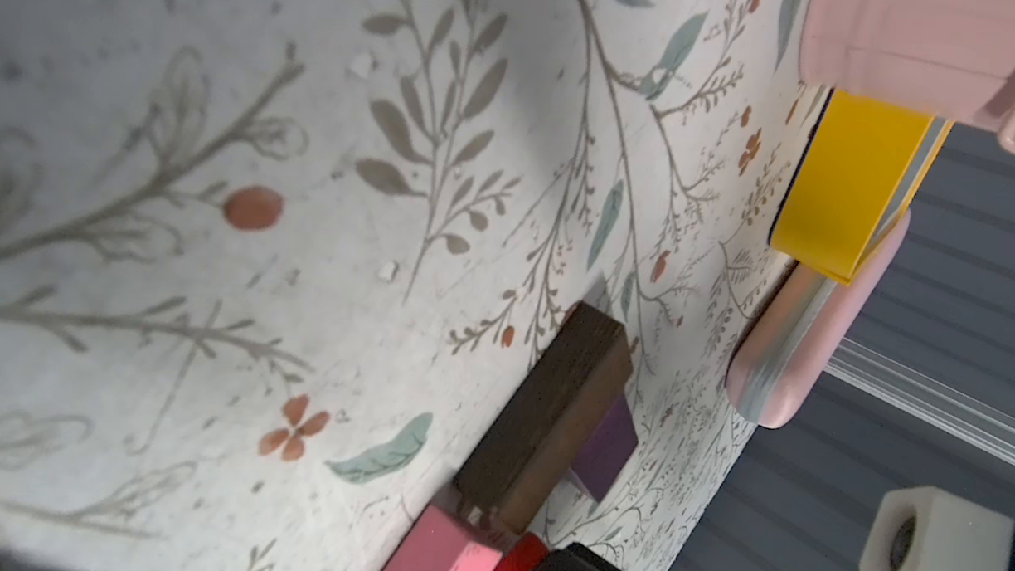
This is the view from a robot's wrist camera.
Query: What is the longest measurement of the brown block seen at (x=507, y=477)? Give it in centimetres. Round it. Answer in JSON.
Result: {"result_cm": 6}
Query: Distance from camera: which is greater, the purple block seen at (x=607, y=449) or the brown block seen at (x=507, y=477)? Answer in JSON.
Result: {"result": "purple block"}
